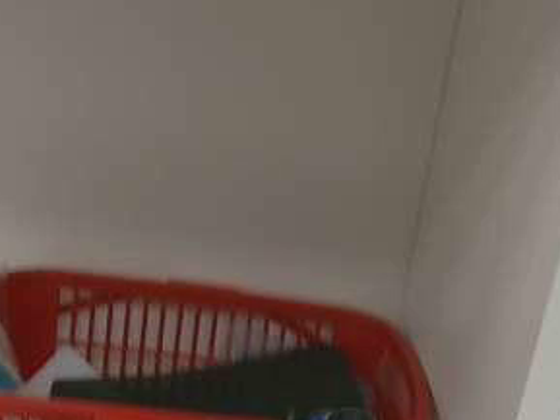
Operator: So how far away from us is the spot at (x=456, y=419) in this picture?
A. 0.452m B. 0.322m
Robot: B
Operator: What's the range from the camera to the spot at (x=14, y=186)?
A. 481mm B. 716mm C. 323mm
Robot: A
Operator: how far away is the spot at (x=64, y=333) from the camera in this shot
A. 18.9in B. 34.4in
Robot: A
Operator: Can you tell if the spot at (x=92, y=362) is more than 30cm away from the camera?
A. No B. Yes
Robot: B
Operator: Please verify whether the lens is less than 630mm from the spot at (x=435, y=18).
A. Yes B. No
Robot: A
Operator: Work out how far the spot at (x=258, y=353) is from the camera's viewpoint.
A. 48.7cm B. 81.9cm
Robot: A
